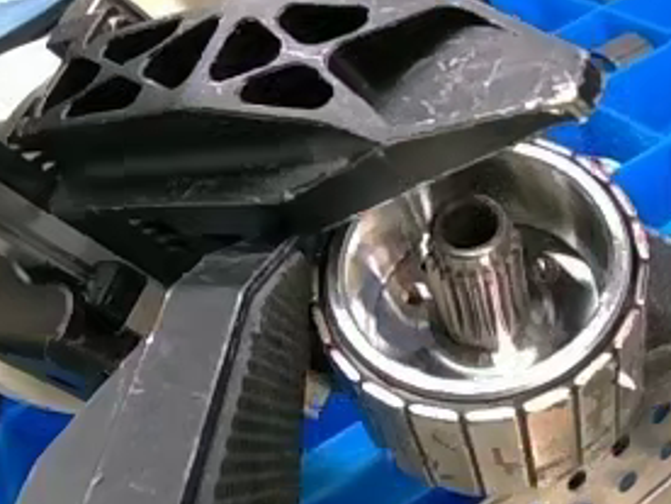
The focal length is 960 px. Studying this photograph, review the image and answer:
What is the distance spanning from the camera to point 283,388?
0.089 meters

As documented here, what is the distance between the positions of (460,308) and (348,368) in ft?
0.045

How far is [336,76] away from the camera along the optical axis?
9.3 cm

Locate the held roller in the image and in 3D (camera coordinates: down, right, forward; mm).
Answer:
[487,310], at (6, 17, 104)

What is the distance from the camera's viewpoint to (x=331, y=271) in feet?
0.355

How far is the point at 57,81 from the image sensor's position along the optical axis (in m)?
0.131

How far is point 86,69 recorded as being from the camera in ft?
0.425

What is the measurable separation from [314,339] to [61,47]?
59 millimetres

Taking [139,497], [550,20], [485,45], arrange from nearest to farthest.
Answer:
[139,497], [485,45], [550,20]

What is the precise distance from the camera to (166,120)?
0.354 ft

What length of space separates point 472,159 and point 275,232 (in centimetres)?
2.7

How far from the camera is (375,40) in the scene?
9.2 cm

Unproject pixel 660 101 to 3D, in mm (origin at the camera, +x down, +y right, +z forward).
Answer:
(-59, 128, 365)

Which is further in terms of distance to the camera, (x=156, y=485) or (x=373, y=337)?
(x=373, y=337)

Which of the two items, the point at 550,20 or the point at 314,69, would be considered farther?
the point at 550,20

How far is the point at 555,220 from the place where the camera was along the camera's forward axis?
0.112 meters

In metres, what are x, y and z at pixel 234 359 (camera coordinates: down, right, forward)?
(0.008, -0.008, 0.078)

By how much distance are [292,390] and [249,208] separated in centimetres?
2.0
